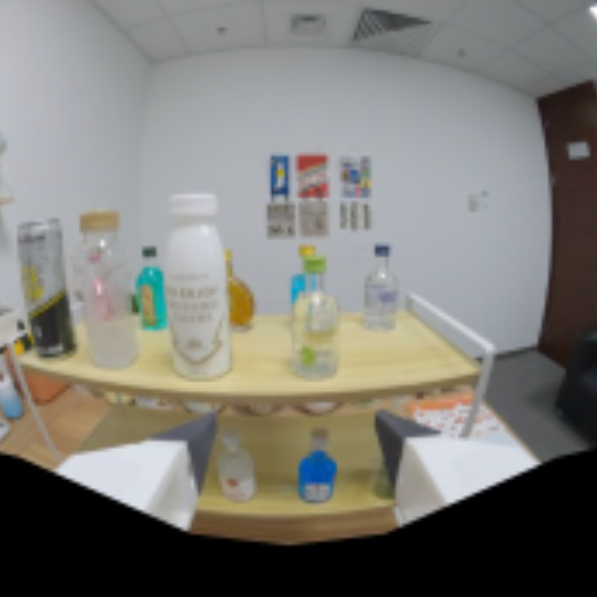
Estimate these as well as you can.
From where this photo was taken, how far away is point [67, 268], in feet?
About 3.7 feet.

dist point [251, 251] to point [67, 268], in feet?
3.9 feet

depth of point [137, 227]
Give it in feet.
I'd estimate 6.1 feet.

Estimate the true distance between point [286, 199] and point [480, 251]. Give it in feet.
5.2 feet

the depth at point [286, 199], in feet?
Close to 6.4 feet.

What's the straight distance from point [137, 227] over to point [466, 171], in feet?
Estimated: 8.2 feet.

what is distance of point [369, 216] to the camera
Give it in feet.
Around 6.6 feet.

